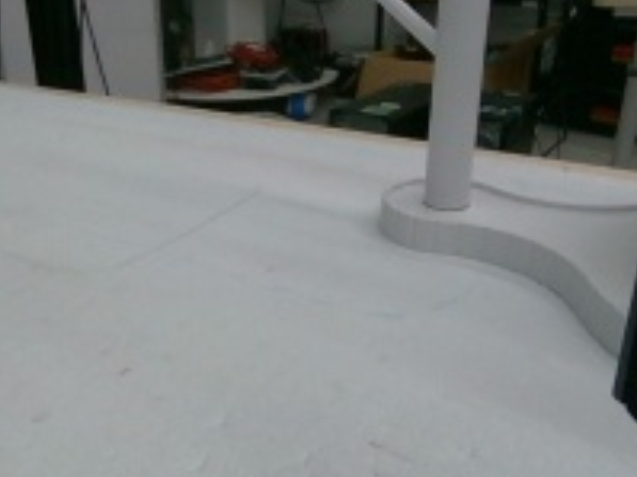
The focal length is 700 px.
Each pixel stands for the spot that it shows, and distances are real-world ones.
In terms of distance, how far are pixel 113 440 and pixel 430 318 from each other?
118mm

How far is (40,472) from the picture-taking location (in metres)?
0.178

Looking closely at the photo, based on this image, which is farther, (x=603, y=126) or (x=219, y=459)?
(x=603, y=126)

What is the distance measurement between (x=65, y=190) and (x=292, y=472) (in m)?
0.254

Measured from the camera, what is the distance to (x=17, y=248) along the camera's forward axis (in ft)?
1.004

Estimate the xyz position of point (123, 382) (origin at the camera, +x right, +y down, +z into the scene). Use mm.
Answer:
(-62, 46, 215)

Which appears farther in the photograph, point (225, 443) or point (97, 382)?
point (97, 382)

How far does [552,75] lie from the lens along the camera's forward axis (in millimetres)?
2595

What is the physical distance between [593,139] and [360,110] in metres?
1.092

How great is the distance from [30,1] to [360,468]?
1.382m

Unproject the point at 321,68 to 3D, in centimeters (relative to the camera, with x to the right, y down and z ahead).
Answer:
(0.5, -82.6, 343.2)

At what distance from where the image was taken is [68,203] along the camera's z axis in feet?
1.170

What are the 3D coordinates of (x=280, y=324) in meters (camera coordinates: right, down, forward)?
(-0.014, 0.031, 0.248)

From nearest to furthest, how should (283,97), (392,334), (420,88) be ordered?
(392,334), (420,88), (283,97)

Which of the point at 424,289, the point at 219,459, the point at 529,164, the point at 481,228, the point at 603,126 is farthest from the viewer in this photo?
the point at 603,126

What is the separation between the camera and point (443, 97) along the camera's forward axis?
309 mm

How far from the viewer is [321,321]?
250mm

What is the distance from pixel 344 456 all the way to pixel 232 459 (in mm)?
30

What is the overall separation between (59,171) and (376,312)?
9.63 inches

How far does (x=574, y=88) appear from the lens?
2573 mm

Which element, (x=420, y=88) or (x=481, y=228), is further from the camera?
(x=420, y=88)

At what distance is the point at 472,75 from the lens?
11.97 inches

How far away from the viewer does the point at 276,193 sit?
36.6 centimetres
